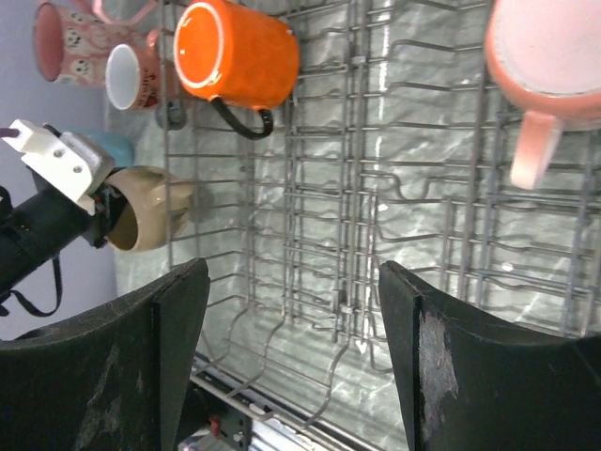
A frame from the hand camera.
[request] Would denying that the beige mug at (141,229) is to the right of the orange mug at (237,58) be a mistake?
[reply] no
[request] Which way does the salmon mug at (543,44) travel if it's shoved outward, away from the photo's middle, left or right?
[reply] right
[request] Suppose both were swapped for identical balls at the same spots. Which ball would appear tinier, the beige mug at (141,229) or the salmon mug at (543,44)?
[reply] the beige mug
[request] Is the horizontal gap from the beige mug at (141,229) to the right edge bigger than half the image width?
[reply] yes
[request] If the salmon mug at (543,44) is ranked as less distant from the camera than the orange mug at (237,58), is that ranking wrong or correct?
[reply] correct
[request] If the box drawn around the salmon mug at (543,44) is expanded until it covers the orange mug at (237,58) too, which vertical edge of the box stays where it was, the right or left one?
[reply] right
